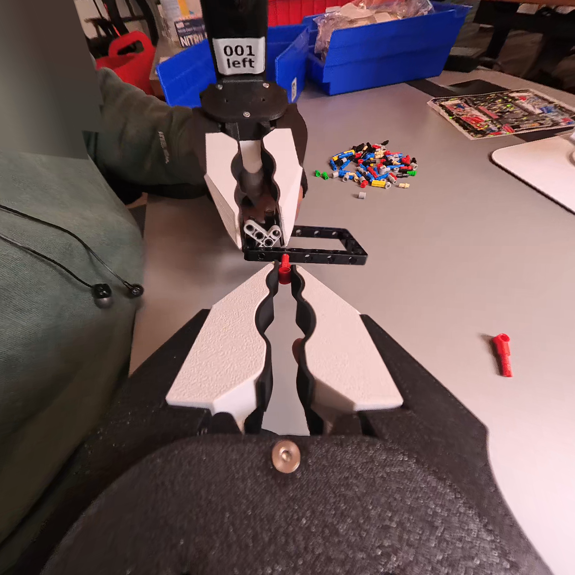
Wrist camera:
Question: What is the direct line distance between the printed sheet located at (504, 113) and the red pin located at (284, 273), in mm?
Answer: It comes to 546 millimetres.

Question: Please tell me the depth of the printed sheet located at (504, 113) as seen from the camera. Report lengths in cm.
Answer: About 41.4 centimetres.

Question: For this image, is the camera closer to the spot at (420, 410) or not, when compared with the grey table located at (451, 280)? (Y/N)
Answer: Y.

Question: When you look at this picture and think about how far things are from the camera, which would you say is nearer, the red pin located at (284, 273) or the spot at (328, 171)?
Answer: The red pin located at (284, 273), I think.

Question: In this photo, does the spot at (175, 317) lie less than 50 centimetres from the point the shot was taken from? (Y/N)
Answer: Y.

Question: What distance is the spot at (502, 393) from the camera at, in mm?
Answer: Maybe 167 millimetres.

